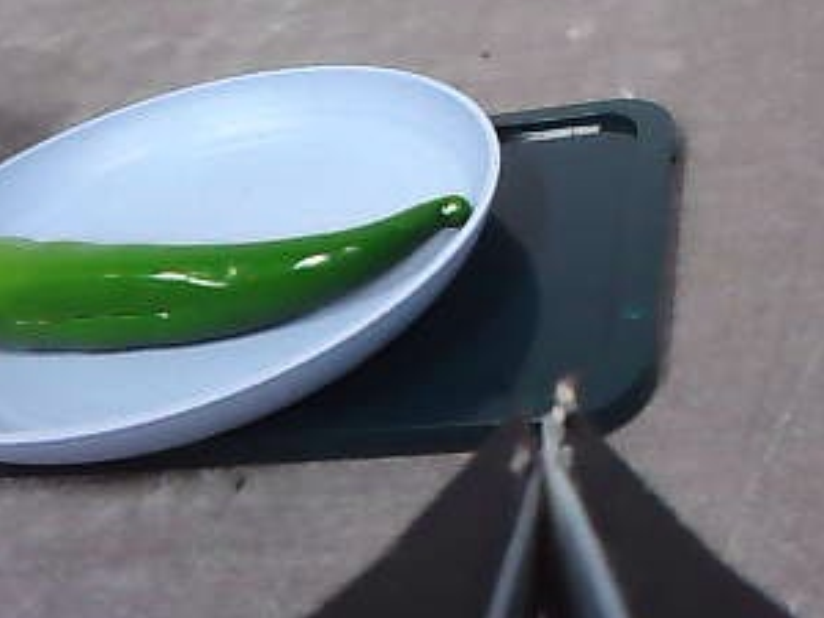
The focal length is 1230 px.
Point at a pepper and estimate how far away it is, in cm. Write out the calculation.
Location: (17, 292)
Opposite edges: (190, 244), (199, 340)
Apparent span = √((199 - 190)² + (340 - 244)²) = 96 px
True span ≈ 2.8 cm
Depth = focal length · true span / apparent span = 1230 · 2.8 / 96 = 35.9 cm
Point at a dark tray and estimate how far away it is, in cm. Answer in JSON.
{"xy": [561, 289], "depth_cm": 35.9}
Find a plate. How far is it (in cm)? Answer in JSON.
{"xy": [292, 152], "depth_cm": 44.8}
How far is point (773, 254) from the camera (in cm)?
35.8
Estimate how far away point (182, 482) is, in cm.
32.6
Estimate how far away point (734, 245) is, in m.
0.36
